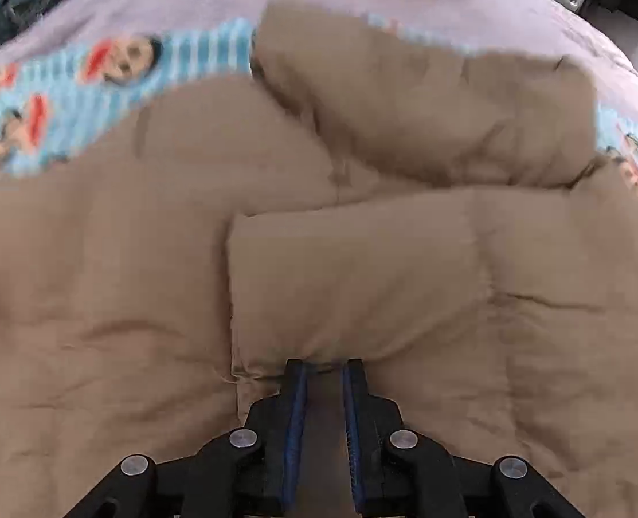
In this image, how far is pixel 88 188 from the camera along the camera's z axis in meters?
0.12

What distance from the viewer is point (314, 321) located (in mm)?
111

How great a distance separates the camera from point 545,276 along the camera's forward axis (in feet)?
0.44

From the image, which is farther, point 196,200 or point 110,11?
point 110,11

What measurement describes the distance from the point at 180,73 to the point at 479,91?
0.20 m

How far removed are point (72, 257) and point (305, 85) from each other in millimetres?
126

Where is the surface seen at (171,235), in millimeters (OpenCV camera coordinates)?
(-52, -9, 117)

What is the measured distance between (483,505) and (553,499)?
0.053 feet

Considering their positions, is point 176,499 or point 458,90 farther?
point 458,90

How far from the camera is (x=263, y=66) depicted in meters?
0.16

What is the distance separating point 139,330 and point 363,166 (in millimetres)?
118

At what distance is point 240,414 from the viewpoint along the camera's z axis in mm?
102

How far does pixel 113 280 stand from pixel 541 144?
0.22m

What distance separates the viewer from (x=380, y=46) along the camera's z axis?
0.15 m

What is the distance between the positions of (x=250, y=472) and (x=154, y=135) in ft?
0.46

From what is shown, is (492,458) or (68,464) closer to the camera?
(68,464)

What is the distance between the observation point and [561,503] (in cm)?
4.5

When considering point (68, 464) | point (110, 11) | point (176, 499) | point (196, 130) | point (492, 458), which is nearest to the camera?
point (176, 499)

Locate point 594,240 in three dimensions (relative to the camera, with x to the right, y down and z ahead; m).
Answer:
(0.147, -0.012, 0.147)

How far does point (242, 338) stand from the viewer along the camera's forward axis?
109 mm

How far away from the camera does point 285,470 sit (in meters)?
0.07

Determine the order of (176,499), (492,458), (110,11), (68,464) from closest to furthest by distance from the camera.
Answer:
(176,499), (68,464), (492,458), (110,11)

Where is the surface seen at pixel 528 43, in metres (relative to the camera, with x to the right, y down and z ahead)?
(0.294, -0.314, 0.370)
